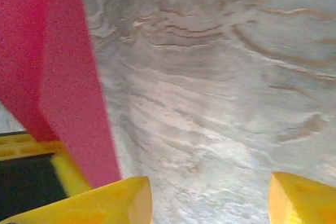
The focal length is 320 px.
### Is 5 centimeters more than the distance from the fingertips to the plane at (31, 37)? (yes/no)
No.

